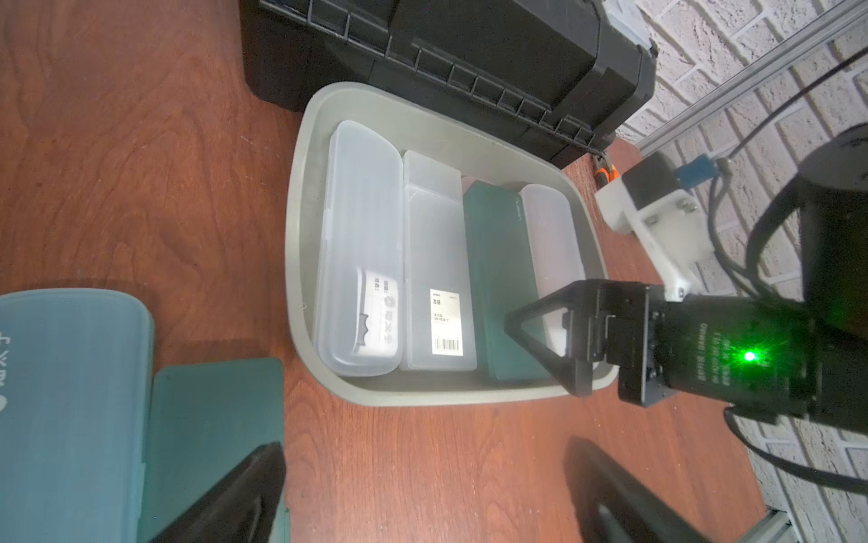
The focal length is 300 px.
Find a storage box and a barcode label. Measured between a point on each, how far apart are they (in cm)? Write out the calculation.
Storage box: at (422, 394), depth ~ 20.8 cm
Barcode label: at (446, 323), depth ~ 27.8 cm
Difference across the image ~ 4.1 cm
Depth difference = 27.8 - 20.8 = 7.0 cm
Distance = sqrt(difference across the image**2 + depth difference**2) = sqrt(4.1**2 + 7.0**2) = 8.1 cm
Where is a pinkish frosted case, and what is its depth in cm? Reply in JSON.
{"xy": [549, 235], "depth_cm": 35.6}
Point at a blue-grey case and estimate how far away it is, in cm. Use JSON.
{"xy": [70, 413], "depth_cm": 16.1}
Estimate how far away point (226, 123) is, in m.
0.267
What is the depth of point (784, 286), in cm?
54.5
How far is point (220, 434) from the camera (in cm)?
18.2
